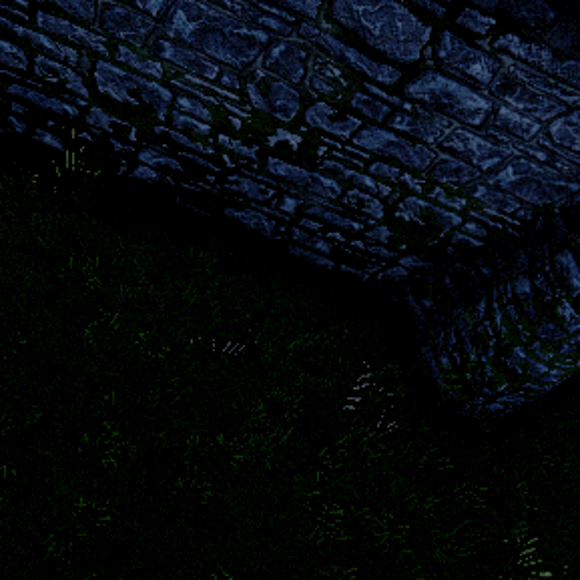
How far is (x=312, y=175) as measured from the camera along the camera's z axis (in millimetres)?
10414

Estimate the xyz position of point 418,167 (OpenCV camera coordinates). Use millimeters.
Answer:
(1988, -1856, 9706)

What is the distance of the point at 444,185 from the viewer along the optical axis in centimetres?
994

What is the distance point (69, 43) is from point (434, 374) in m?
8.31

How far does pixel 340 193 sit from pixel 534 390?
5087 millimetres

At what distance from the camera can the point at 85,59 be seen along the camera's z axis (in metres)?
9.23

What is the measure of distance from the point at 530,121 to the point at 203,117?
15.4 feet

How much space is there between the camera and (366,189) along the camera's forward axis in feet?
34.2

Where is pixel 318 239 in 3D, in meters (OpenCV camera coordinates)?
(0.57, -0.93, 12.03)

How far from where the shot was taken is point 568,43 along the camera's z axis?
7.12 metres

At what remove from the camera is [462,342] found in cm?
1161

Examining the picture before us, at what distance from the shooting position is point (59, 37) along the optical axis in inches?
353

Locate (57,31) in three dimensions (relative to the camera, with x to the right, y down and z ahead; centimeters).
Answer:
(-306, -345, 888)

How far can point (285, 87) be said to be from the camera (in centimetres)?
887

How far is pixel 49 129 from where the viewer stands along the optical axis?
10796 mm
